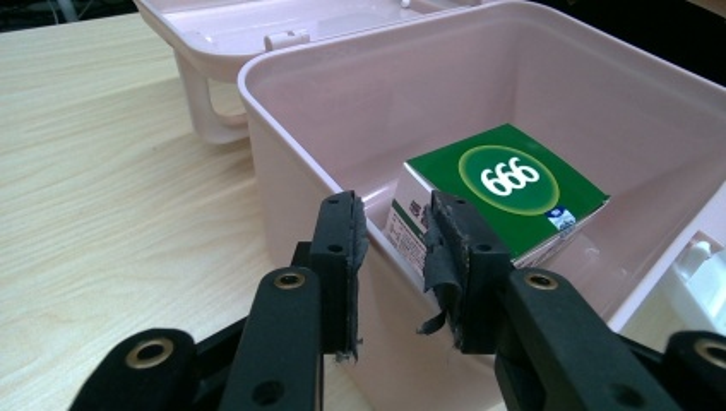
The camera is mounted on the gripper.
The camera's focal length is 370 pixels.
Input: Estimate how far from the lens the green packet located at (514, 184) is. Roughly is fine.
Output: ~19 cm.
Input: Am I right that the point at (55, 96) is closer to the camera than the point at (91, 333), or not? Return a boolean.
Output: False
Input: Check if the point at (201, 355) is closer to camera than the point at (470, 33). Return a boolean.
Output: True
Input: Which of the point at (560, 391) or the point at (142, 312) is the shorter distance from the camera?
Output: The point at (560, 391).
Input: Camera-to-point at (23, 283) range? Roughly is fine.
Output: ~21 cm.
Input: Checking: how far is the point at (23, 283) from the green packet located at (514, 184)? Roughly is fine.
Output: ~28 cm.
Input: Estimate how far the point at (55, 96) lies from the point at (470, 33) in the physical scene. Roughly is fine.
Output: ~34 cm.
